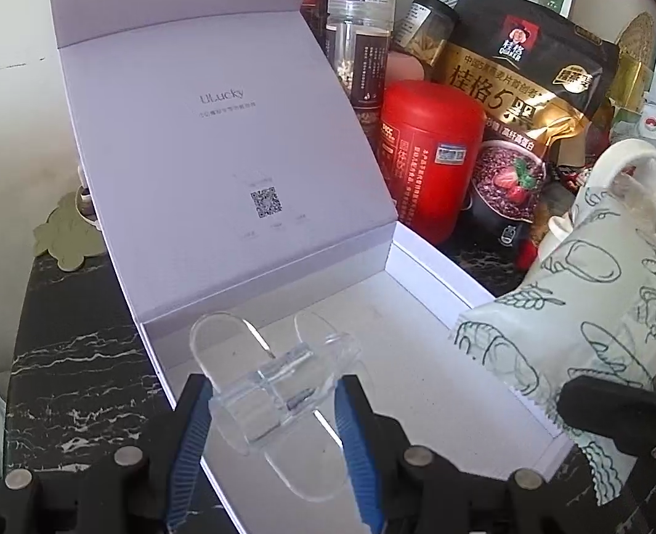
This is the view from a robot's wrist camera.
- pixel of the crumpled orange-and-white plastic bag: no crumpled orange-and-white plastic bag visible
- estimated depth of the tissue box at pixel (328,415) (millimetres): not found
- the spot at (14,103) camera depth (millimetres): 304
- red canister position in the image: (431,153)
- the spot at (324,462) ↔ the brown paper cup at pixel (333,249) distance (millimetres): no brown paper cup visible
